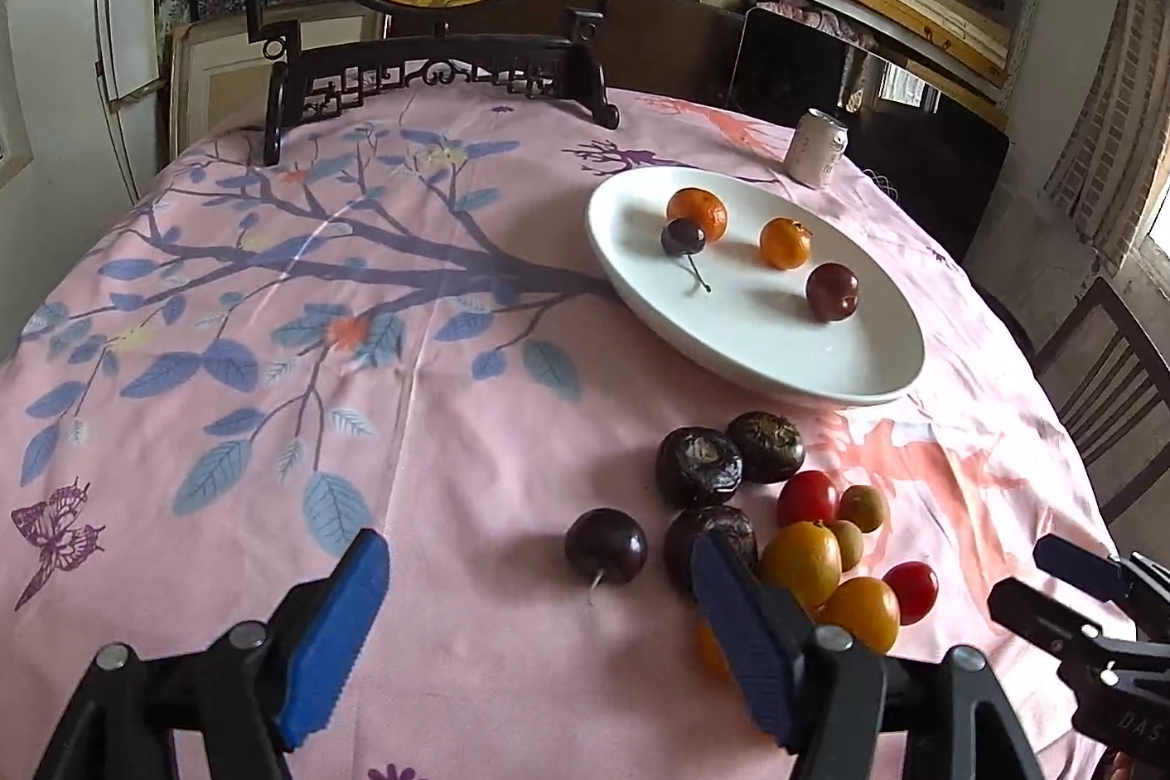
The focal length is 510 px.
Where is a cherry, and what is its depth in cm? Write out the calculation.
Position in the image: (606, 545)
Edges: (566, 534), (647, 554)
Size in the image = √((647 - 566)² + (554 - 534)²) = 83 px
Actual size ≈ 3.1 cm
Distance = focal length × actual size / size in the image = 510 × 3.1 / 83 = 19.0 cm
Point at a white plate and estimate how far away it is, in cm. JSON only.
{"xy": [854, 365], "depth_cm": 29.3}
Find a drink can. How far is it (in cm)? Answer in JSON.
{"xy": [816, 147], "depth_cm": 47.8}
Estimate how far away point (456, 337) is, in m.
0.268
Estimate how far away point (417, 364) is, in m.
0.252
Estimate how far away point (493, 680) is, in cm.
16.0
